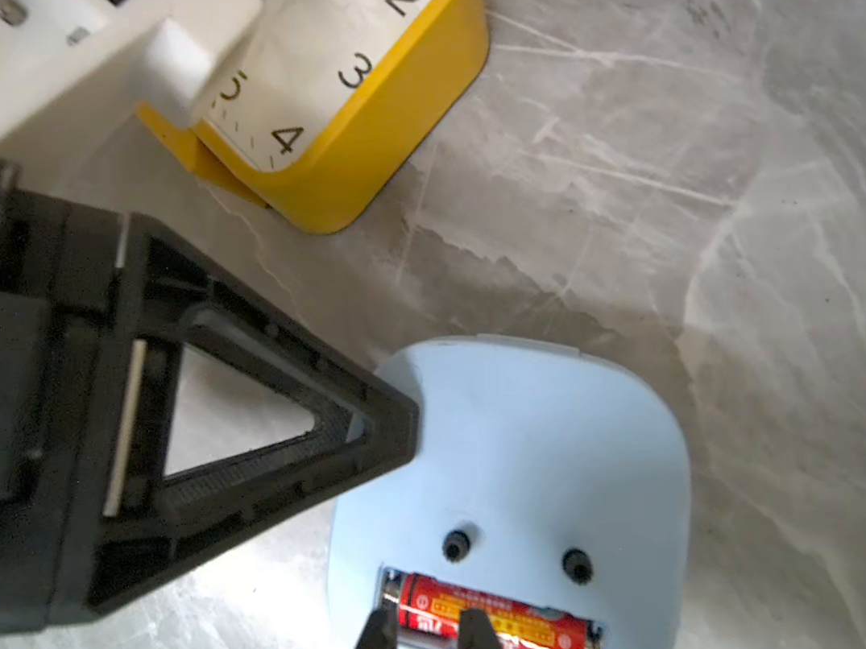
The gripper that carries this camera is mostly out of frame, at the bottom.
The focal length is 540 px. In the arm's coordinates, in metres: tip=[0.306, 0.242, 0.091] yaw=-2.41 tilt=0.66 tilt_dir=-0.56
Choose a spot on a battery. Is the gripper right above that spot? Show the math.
Battery: pixel (551, 642)
Where the gripper would land: (461, 575)
Offset right in the image ~ 0.022 m
Offset up in the image ~ -0.013 m
Image right, in the arm's axes = (cos(yaw), sin(yaw)) = (cos(-2.41), sin(-2.41)) = (-0.744, -0.668)
Image up, in the arm's axes = (-sin(yaw), cos(yaw)) = (0.668, -0.744)
Move = offset right * image right + offset up * image up = 0.022 * (-0.744, -0.668) + (-0.013) * (0.668, -0.744) = (-0.025, -0.005) m
Goal = tip + move = (0.306, 0.242) + (-0.025, -0.005) = (0.281, 0.237) m
Length of the move = sqrt((-0.025)**2 + (-0.005)**2) = 0.025 m
Lined up (within 0.02 m)? 0.025 >= 0.02, so no
